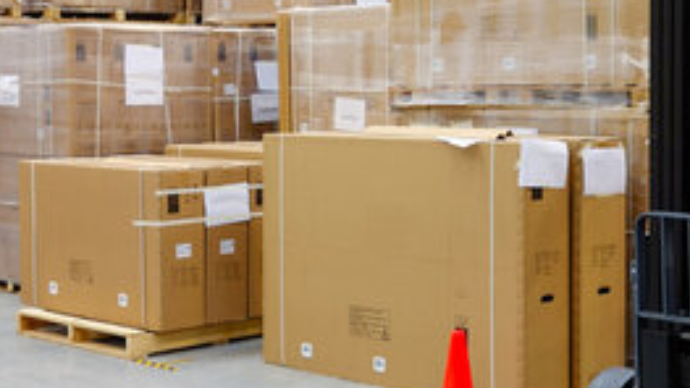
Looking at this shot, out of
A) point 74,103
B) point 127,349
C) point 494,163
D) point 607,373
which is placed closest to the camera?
point 607,373

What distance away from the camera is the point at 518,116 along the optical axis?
5778 mm

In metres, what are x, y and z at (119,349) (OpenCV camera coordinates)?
(-1.09, 0.76, 6.60)

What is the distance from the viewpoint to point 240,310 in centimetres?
673

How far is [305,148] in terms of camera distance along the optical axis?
5.80 metres

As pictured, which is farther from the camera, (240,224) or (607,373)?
(240,224)

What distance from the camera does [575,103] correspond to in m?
5.51

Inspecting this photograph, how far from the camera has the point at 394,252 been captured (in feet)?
17.7

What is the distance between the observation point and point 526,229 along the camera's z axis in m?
4.92

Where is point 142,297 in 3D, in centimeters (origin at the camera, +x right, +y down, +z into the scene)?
(-96, 50, 644)

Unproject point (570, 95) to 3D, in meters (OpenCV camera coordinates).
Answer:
(0.97, -0.43, 5.52)

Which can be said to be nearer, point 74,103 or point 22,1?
point 74,103

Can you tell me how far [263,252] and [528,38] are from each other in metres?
1.65

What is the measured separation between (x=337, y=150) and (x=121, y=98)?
9.48 feet

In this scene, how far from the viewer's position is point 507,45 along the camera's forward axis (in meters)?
5.76

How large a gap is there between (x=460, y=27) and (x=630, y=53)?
95cm

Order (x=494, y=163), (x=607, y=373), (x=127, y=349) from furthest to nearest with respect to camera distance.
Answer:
(x=127, y=349), (x=494, y=163), (x=607, y=373)

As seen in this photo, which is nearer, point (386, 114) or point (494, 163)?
point (494, 163)

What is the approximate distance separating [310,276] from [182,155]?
6.52ft

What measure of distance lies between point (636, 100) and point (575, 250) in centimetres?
71

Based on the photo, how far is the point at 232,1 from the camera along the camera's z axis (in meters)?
9.06

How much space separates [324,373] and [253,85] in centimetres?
330

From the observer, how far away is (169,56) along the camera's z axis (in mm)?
8327
